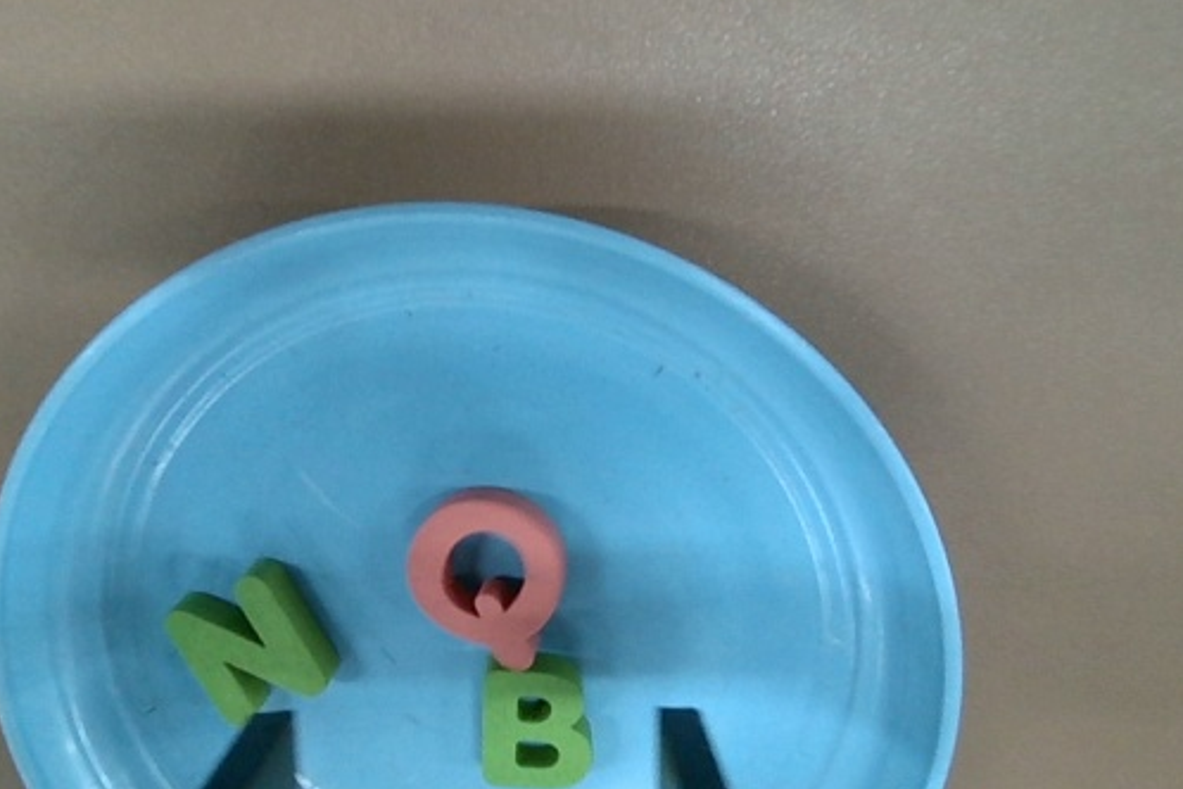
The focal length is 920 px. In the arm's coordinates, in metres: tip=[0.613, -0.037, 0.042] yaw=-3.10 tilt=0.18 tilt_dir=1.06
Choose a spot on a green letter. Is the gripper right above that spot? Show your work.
Green letter: at (538, 737)
Spot straight below the gripper: (498, 654)
Gap right in the image ≈ 0.009 m
Gap up in the image ≈ -0.019 m
Image right, in the arm's axes = (cos(yaw), sin(yaw)) = (cos(-3.10), sin(-3.10)) = (-0.999, -0.042)
Image up, in the arm's axes = (-sin(yaw), cos(yaw)) = (0.042, -0.999)
Move = gap right * image right + gap up * image up = 0.009 * (-0.999, -0.042) + (-0.019) * (0.042, -0.999) = (-0.010, 0.019) m
Target = tip + move = (0.613, -0.037) + (-0.010, 0.019) = (0.603, -0.018) m
Distance to move = sqrt((-0.010)^2 + 0.019^2) = 0.021 m
Lined up (within 0.02 m)? 0.021 >= 0.02, so no
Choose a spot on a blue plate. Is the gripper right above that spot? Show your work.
Blue plate: at (348, 369)
Spot straight below the gripper: (498, 654)
Gap right in the image ≈ -0.028 m
Gap up in the image ≈ 0.061 m
Image right, in the arm's axes = (cos(yaw), sin(yaw)) = (cos(-3.10), sin(-3.10)) = (-0.999, -0.042)
Image up, in the arm's axes = (-sin(yaw), cos(yaw)) = (0.042, -0.999)
Move = gap right * image right + gap up * image up = -0.028 * (-0.999, -0.042) + 0.061 * (0.042, -0.999) = (0.031, -0.060) m
Target = tip + move = (0.613, -0.037) + (0.031, -0.060) = (0.644, -0.097) m
Distance to move = sqrt(0.031^2 + (-0.060)^2) = 0.068 m
Lined up (within 0.02 m)? 0.068 >= 0.02, so no
